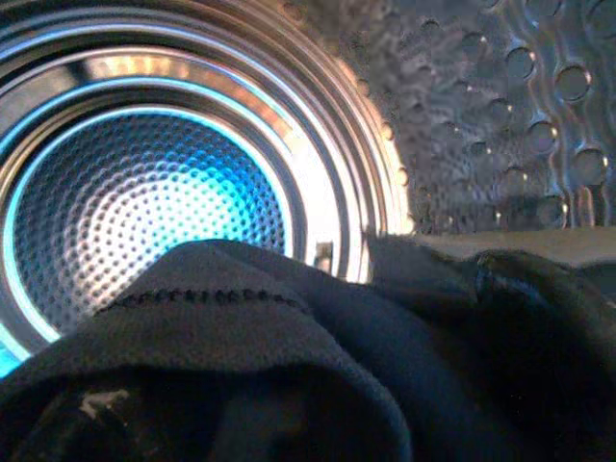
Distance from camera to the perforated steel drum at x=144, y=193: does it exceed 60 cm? No
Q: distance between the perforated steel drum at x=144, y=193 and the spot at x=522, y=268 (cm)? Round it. 46
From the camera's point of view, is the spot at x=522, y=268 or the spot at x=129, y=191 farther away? spot at x=129, y=191
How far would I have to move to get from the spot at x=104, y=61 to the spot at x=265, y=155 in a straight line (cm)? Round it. 20
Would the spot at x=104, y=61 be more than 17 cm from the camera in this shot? Yes
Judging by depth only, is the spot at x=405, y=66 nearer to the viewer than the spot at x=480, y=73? No
